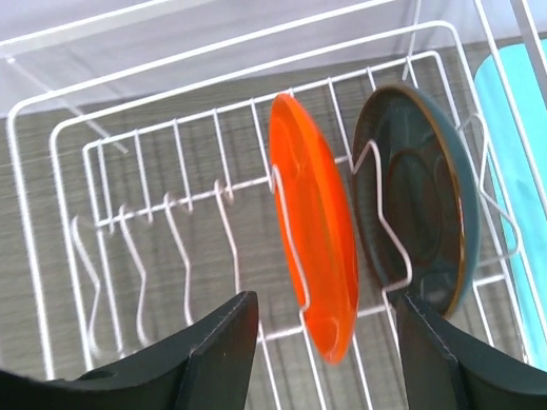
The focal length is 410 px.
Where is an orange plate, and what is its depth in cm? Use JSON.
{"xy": [332, 255], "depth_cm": 17.1}
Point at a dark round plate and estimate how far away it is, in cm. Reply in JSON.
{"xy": [430, 197], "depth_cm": 21.9}
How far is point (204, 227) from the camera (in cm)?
31.8
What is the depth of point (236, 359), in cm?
11.9
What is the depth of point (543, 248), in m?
0.30
